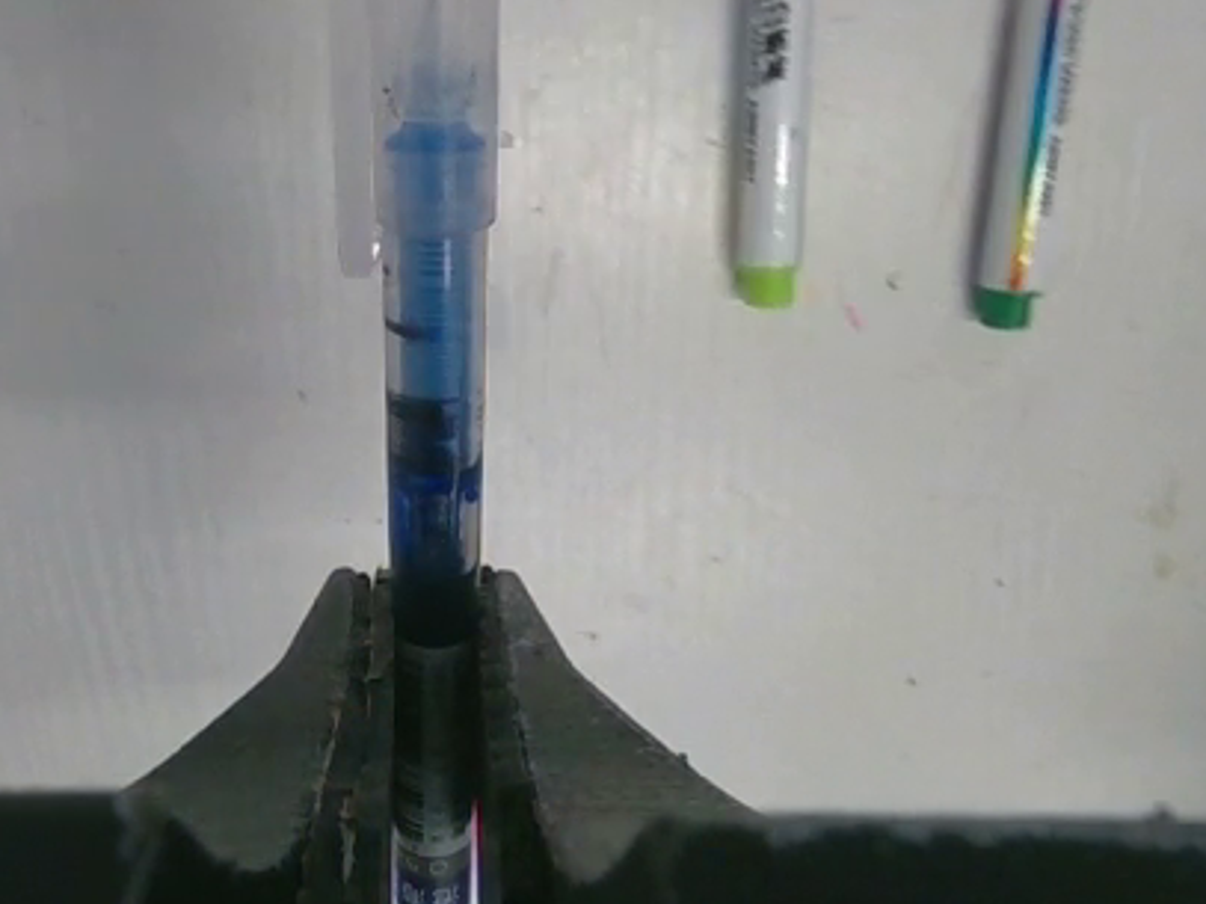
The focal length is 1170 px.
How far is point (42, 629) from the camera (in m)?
0.216
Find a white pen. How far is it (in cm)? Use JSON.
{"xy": [1023, 134], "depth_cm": 20.2}
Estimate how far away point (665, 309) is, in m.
0.212
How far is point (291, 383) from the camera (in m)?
0.207
